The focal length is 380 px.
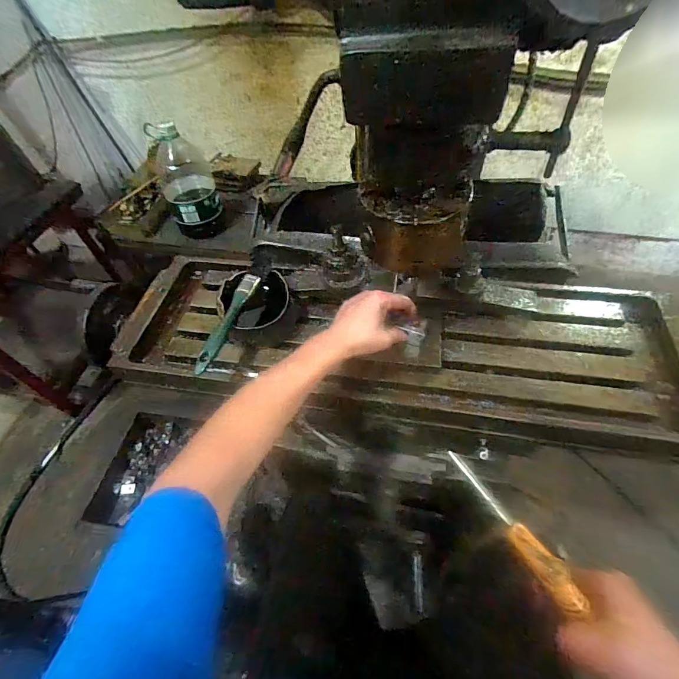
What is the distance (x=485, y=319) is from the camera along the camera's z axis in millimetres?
546

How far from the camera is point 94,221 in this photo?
59.58 inches

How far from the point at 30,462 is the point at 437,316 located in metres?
1.72

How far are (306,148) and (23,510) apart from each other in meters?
1.78

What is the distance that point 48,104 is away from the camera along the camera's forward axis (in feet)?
5.41

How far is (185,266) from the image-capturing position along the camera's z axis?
68.9 cm

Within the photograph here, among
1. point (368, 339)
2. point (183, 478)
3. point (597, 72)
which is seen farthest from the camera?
point (597, 72)

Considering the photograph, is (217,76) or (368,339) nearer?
(368,339)

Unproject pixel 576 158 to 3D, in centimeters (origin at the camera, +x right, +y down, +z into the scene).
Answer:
(90.1, -68.8, 145.5)

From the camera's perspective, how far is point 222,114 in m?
1.61

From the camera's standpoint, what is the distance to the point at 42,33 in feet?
4.88

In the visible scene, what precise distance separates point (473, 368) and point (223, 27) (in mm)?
1511

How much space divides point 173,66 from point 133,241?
0.71 meters

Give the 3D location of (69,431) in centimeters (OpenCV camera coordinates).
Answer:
(-107.6, 36.6, 152.6)

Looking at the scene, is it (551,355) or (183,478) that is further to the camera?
(551,355)

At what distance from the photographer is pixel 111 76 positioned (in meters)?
1.64

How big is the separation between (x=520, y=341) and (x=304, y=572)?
0.46 metres

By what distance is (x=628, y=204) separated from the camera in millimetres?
1527

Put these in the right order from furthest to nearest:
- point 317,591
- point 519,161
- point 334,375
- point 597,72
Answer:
1. point 519,161
2. point 597,72
3. point 317,591
4. point 334,375

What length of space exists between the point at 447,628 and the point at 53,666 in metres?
0.52

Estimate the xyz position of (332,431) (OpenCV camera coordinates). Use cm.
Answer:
(-1.1, 15.0, 62.5)

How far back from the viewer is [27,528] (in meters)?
1.35

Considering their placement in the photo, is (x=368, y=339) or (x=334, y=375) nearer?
(x=368, y=339)
